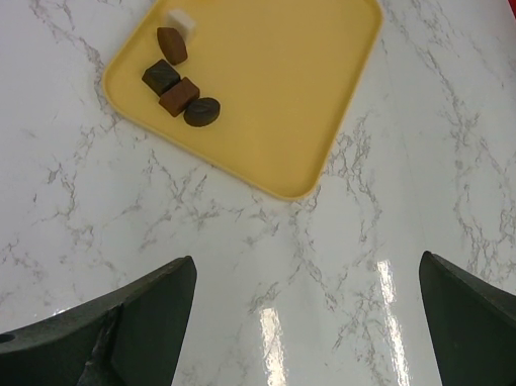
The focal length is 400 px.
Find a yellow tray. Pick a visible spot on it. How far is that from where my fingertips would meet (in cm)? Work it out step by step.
Where the fingertips would meet: pixel (304, 265), depth ~ 14.9 cm
Yellow tray: pixel (283, 93), depth ~ 42.7 cm
Forward = object depth - fingertip depth = 42.7 - 14.9 = 27.8 cm
Right of the fingertips ~ -2.6 cm
Down from the fingertips ~ -15.1 cm
Straight-line distance = sqrt(forward**2 + right**2 + down**2) = sqrt(27.8**2 + (-2.6)**2 + (-15.1)**2) = 31.7 cm
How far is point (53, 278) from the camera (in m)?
0.308
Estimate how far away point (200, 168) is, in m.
0.375
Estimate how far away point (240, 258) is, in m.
0.370
